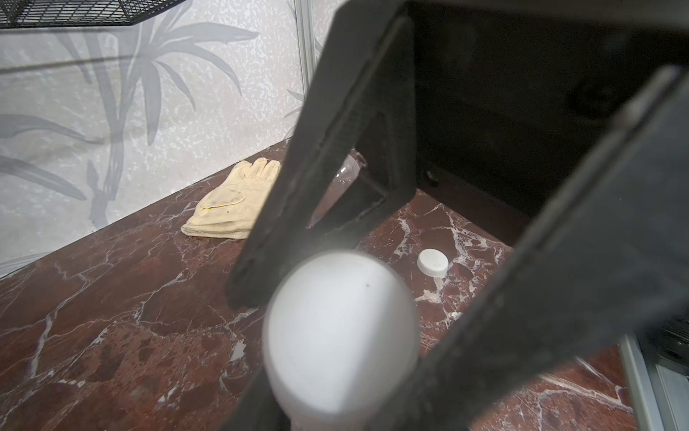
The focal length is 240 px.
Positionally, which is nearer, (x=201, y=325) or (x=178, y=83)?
(x=201, y=325)

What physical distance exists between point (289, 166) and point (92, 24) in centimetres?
52.3

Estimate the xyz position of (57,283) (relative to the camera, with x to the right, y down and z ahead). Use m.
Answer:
(-0.395, 0.090, 0.334)

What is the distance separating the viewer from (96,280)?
1.104ft

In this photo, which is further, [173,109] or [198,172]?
[198,172]

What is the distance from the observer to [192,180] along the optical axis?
56.6cm

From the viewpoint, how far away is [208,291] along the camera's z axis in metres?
0.32

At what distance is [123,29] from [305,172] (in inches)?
22.67

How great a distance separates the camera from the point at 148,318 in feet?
0.95

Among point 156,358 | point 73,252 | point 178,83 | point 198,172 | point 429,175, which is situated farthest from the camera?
point 198,172

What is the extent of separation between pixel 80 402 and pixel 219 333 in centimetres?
12.3

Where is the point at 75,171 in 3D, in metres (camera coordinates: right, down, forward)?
(-0.447, -0.066, 0.403)

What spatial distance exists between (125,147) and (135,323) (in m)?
0.33

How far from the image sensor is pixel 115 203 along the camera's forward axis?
456 millimetres

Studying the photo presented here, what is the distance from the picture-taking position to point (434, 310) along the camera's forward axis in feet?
0.96

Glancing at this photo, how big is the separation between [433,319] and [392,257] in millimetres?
100

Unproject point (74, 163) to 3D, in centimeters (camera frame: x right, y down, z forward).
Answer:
(-44.6, -7.7, 40.0)

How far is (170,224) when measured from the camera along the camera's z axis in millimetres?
427

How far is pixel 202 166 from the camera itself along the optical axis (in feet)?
1.89

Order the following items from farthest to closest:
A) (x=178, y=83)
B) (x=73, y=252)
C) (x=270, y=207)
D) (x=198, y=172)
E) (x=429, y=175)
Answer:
(x=198, y=172) → (x=178, y=83) → (x=73, y=252) → (x=429, y=175) → (x=270, y=207)

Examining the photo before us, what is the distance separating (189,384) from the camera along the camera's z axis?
23.6 centimetres

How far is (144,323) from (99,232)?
0.787 ft

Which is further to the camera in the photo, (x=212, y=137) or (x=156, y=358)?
(x=212, y=137)
